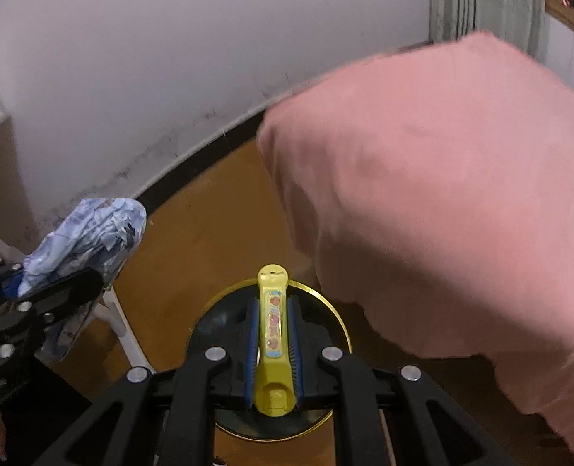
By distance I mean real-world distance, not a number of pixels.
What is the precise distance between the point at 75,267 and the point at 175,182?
2.800 ft

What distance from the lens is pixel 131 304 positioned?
0.651 metres

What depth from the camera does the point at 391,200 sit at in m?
0.238

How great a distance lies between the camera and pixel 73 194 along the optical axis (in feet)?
1.910

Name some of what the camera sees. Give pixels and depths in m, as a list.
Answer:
- yellow plastic stick-shaped wrapper (272,333): 0.105 m
- paper (86,238): 0.094 m
- pink-covered bed (459,201): 0.210 m

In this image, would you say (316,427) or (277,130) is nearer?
(316,427)

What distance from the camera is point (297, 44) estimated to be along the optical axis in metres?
0.861

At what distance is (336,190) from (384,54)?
64.75 inches

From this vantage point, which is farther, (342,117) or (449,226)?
(342,117)

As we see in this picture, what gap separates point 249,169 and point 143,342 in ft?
2.223

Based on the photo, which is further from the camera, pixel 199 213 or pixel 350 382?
pixel 199 213

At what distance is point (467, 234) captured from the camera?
194 millimetres

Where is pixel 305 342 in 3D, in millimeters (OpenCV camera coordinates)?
(7, 40, 87)

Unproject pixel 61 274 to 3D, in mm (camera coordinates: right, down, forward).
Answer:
(-110, 19, 87)

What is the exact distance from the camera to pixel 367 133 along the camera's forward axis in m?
0.276

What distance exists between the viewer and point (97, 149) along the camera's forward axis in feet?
1.901

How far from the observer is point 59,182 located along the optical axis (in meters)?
0.524

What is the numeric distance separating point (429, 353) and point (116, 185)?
92.3cm
